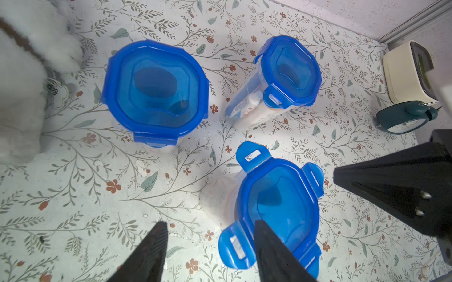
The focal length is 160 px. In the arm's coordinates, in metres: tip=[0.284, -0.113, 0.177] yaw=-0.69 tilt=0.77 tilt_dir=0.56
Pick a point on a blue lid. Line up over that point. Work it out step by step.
Blue lid: pixel (163, 115)
Spot straight below the gripper: (183, 200)
Offset right in the image: about -0.035 m
Offset up in the image: about 0.076 m
Image right, in the arm's axes = (cos(yaw), sin(yaw)) = (cos(-0.69), sin(-0.69)) = (0.771, -0.637)
Image up, in the arm's axes = (-sin(yaw), cos(yaw)) = (0.637, 0.771)
Move = offset right * image right + offset up * image up = -0.035 * (0.771, -0.637) + 0.076 * (0.637, 0.771) = (0.021, 0.081) m
New position = tip + move = (0.284, -0.113) + (0.021, 0.081) = (0.305, -0.032) m
Distance to move = sqrt(0.021^2 + 0.081^2) = 0.084 m
Lined up already (within 0.02 m)? 0.084 >= 0.02, so no
